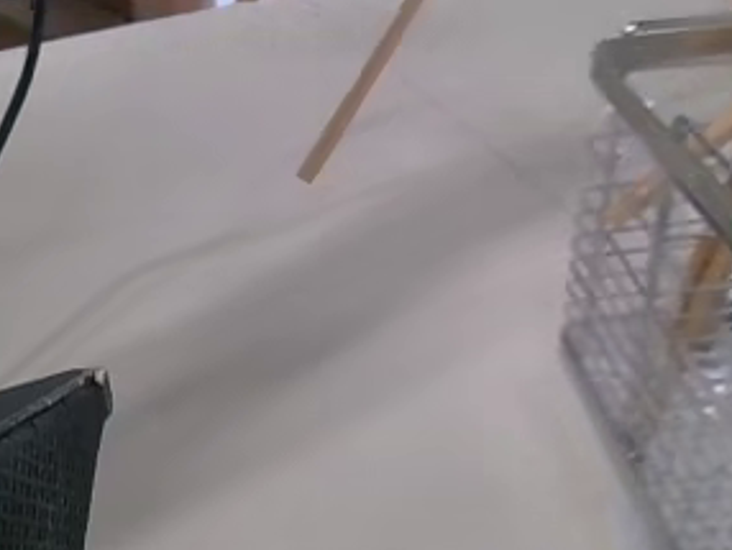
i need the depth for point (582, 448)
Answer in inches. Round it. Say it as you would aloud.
fifteen inches

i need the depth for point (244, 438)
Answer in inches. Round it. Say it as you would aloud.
fifteen inches

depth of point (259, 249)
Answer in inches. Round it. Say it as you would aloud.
nineteen inches

